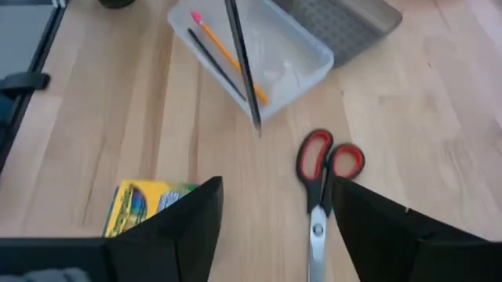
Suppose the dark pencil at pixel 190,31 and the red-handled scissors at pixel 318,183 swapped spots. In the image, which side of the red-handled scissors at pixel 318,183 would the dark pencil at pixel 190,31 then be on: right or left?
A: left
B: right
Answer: B: right
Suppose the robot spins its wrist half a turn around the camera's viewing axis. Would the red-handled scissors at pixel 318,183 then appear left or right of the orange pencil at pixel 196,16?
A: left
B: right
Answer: A: left
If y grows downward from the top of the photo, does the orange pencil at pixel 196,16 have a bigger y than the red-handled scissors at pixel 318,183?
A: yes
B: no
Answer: B: no
